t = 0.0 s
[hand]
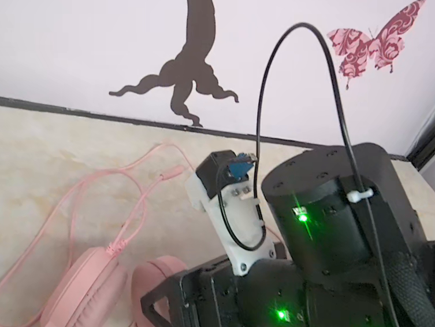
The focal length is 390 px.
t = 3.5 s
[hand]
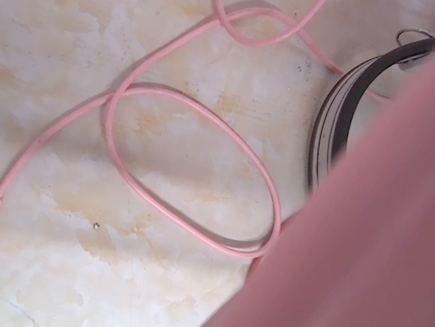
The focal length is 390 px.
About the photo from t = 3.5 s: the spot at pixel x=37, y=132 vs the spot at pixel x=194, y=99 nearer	the spot at pixel x=37, y=132
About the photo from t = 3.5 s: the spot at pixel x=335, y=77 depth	11.4 inches
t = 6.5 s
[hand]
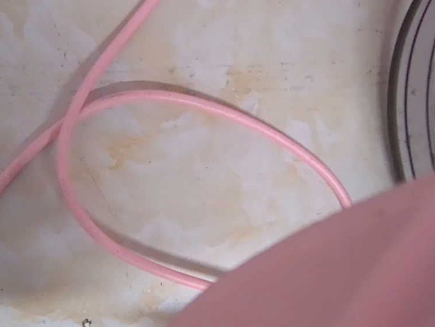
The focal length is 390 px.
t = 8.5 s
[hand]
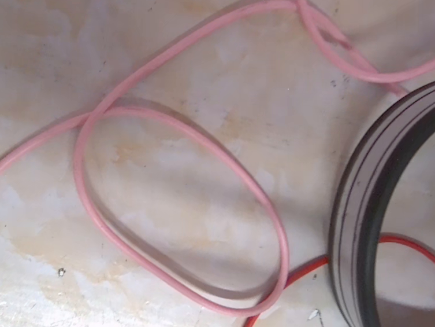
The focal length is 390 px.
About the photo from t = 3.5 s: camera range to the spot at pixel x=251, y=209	10.2 inches
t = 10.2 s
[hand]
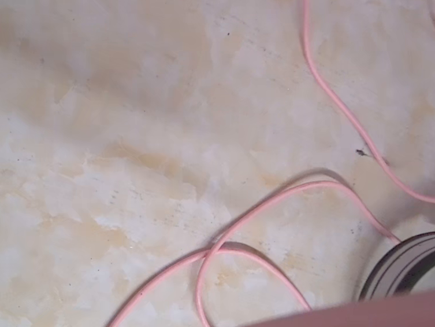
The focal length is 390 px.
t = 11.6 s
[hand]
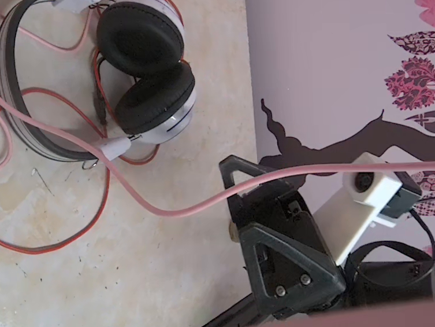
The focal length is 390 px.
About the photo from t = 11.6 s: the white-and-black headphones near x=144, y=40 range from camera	16.1 inches
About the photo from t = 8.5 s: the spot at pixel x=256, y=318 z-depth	8.8 inches
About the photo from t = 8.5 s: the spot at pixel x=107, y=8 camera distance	6.8 inches
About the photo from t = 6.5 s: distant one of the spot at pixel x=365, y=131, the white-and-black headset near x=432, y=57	the spot at pixel x=365, y=131
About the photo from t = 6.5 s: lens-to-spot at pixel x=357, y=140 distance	7.2 inches
